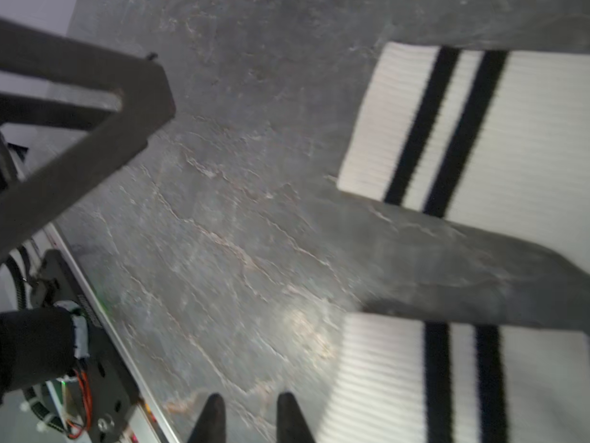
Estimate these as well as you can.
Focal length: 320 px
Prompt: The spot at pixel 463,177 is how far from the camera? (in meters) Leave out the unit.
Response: 0.155

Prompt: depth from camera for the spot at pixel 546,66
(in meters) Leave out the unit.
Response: 0.147

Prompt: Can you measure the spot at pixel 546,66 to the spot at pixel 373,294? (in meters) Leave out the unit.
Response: 0.111

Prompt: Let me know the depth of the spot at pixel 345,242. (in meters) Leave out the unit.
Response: 0.176

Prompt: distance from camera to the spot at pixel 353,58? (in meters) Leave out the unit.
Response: 0.183

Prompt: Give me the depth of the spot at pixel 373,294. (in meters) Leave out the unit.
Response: 0.167

